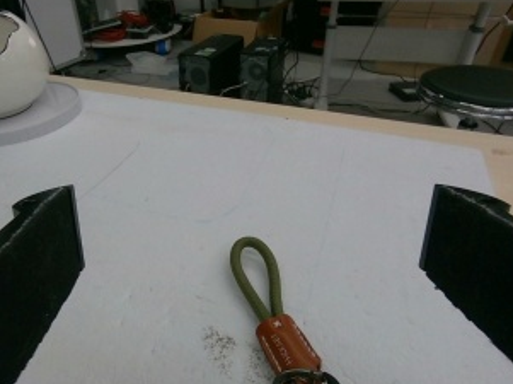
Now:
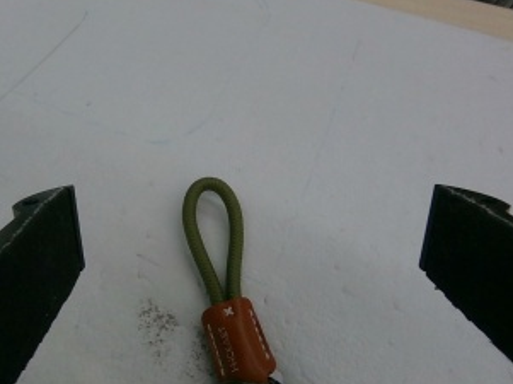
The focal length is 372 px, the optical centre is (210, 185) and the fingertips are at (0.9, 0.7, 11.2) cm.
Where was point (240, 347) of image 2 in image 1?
[291, 347]
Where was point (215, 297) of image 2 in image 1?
[264, 317]
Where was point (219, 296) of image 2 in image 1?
[266, 316]
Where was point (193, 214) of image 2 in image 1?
[238, 261]
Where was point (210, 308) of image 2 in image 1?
[261, 323]
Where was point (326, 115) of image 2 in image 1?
[328, 196]
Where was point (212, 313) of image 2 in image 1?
[263, 327]
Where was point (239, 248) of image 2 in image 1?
[277, 283]
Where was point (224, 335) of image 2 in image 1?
[276, 340]
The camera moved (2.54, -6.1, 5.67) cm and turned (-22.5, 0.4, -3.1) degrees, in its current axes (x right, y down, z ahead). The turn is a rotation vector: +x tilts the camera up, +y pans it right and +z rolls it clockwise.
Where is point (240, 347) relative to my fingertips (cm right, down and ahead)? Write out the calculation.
Match in image 1: (291, 347)
Lens distortion: small
With the camera's turn undone = (291, 347) rotated by (22.5, -0.4, 3.1) degrees = (277, 195)
Disparity in y = 195 - 347 = -152 px
Pixels from centre = 195 - 185 = 10 px
Depth = (focal length · move down - pixels from centre · move ahead) / disparity = (372 · (-6.1) - 10 · 5.67) / (-152) = (-2269.2 - 56.7) / (-152) = -2325.9 / (-152) = 15.3 cm
Right of the camera = (x - centre x) · depth / focal length = (240 - 210) · 15.3 / 372 = 1.2 cm
Down from the camera = (y - centre y) · depth / focal length = (347 - 185) · 15.3 / 372 = 6.7 cm
From the fingertips = (right, down, depth) - fingertips = (1.2, 6.7, 15.3) - (0.9, 0.7, 11.2) = (0.3, 6.0, 4.1) cm
Is that point where the fingertips would close? no
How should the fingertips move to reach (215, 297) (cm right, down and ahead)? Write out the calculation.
Match in image 1: (264, 317)
Lens distortion: small
With the camera's turn undone = (264, 317) rotated by (22.5, -0.4, 3.1) degrees = (255, 168)
Disparity in y = 168 - 297 = -129 px
Pixels from centre = 168 - 185 = -17 px
Depth = (focal length · move down - pixels from centre · move ahead) / disparity = (372 · (-6.1) - (-17) · 5.67) / (-129) = (-2269.2 - (-96.39)) / (-129) = -2172.81 / (-129) = 16.8 cm
Right of the camera = (x - centre x) · depth / focal length = (215 - 210) · 16.8 / 372 = 0.2 cm
Down from the camera = (y - centre y) · depth / focal length = (297 - 185) · 16.8 / 372 = 5.1 cm
From the fingertips = (right, down, depth) - fingertips = (0.2, 5.1, 16.8) - (0.9, 0.7, 11.2) = (-0.7, 4.4, 5.6) cm
Is that point where the fingertips would close? no
